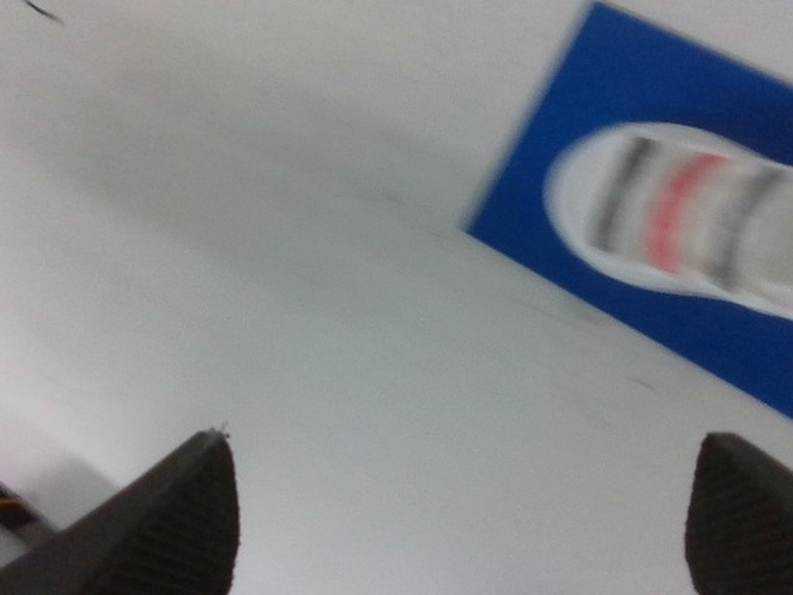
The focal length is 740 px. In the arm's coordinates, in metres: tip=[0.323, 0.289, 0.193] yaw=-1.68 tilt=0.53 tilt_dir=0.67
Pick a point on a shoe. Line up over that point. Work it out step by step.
Shoe: pixel (742, 227)
Going straight down, the gripper lands at: (616, 393)
Offset right in the image ≈ 0.043 m
Offset up in the image ≈ 0.057 m
Image right, in the arm's axes = (cos(yaw), sin(yaw)) = (cos(-1.68), sin(-1.68)) = (-0.109, -0.994)
Image up, in the arm's axes = (-sin(yaw), cos(yaw)) = (0.994, -0.109)
Move = offset right * image right + offset up * image up = 0.043 * (-0.109, -0.994) + 0.057 * (0.994, -0.109) = (0.052, -0.049) m
Goal = tip + move = (0.323, 0.289) + (0.052, -0.049) = (0.375, 0.240) m
Length of the move = sqrt(0.052^2 + (-0.049)^2) = 0.071 m
Lined up before moving (within 0.02 m)? 0.071 >= 0.02, so no
